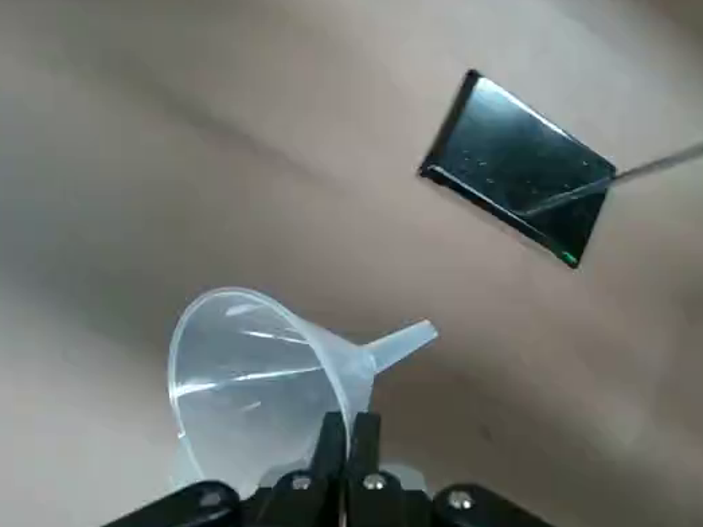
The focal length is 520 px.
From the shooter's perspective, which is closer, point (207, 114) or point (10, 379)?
point (10, 379)

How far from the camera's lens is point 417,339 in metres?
0.267

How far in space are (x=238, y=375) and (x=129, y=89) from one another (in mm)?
364

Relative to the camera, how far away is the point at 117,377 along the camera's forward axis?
45.7 cm

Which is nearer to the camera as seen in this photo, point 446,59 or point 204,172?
point 204,172

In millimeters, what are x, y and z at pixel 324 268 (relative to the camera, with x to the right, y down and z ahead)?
(-25, 5, 507)

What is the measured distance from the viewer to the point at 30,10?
476 mm

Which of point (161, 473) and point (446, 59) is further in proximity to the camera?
point (446, 59)

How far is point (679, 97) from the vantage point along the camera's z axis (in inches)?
24.77

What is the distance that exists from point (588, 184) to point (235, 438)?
49.6cm

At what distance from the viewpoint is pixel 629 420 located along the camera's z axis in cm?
56.2

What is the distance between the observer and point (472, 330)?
53.3 cm

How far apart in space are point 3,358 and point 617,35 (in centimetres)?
72.8

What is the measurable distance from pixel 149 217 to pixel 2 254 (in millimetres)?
120

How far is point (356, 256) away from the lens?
515mm

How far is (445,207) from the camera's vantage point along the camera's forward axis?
1.778ft

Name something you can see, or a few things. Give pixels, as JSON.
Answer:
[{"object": "glass funnel", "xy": [252, 373]}]

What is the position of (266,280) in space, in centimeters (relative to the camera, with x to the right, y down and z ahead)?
(-7.8, 1.6, 49.4)
